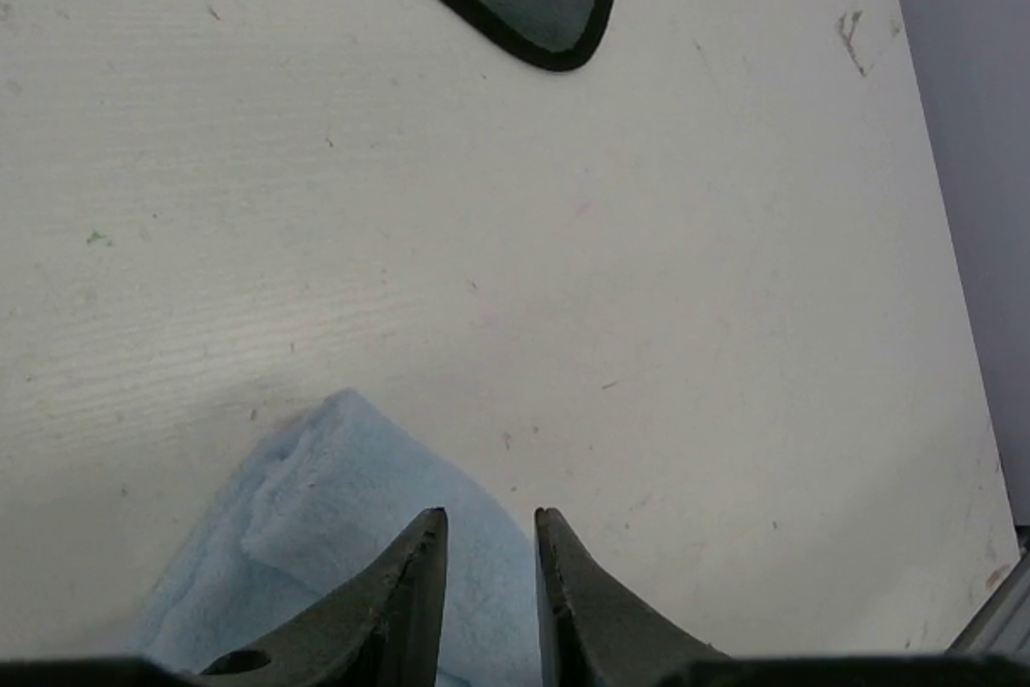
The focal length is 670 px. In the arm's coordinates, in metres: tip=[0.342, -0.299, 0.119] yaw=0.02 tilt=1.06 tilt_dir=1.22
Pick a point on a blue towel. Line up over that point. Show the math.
Blue towel: pixel (337, 483)
Spot straight below the gripper: (353, 505)
Gap right in the picture ≈ -0.006 m
Gap up in the picture ≈ 0.008 m
Picture right, in the arm's axes = (cos(yaw), sin(yaw)) = (cos(0.02), sin(0.02)) = (1.000, 0.020)
Picture up, in the arm's axes = (-sin(yaw), cos(yaw)) = (-0.020, 1.000)
Move = gap right × picture right + gap up × picture up = -0.006 × (1.000, 0.020) + 0.008 × (-0.020, 1.000) = (-0.006, 0.008) m
Target = tip + move = (0.342, -0.299) + (-0.006, 0.008) = (0.336, -0.291) m
Length of the move = √((-0.006)² + 0.008²) = 0.010 m
Lined up before moving (within 0.02 m)? 0.010 < 0.02, so yes
